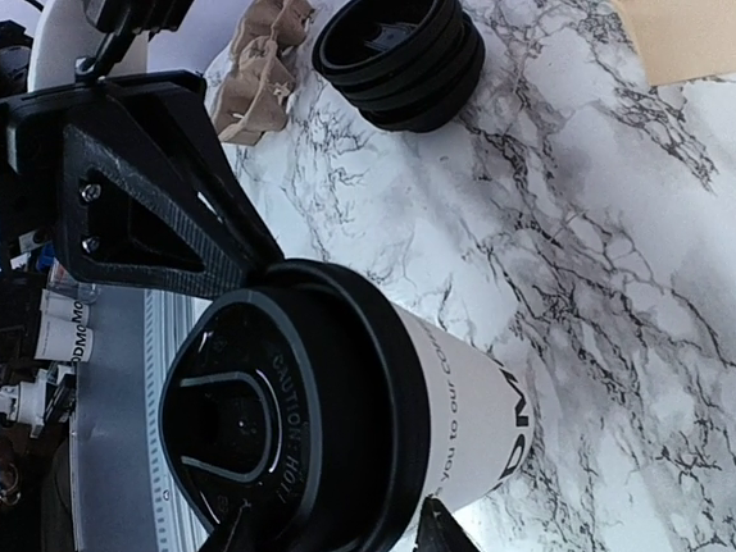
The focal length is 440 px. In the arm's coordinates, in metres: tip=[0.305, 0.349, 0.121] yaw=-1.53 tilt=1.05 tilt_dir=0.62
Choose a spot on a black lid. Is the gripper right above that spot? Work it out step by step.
Black lid: at (295, 416)
Going straight down, the gripper lands at: (336, 525)
Error right in the image ≈ 0.001 m
Error up in the image ≈ 0.025 m
Image right, in the arm's axes = (cos(yaw), sin(yaw)) = (cos(-1.53), sin(-1.53)) = (0.041, -0.999)
Image up, in the arm's axes = (-sin(yaw), cos(yaw)) = (0.999, 0.041)
Move = error right × image right + error up × image up = 0.001 × (0.041, -0.999) + 0.025 × (0.999, 0.041) = (0.025, 0.000) m
New position = tip + move = (0.305, 0.349) + (0.025, 0.000) = (0.330, 0.349) m
Length of the move = √(0.025² + 0.000²) = 0.025 m
Lined up (within 0.02 m)? 0.025 ≥ 0.02, so no
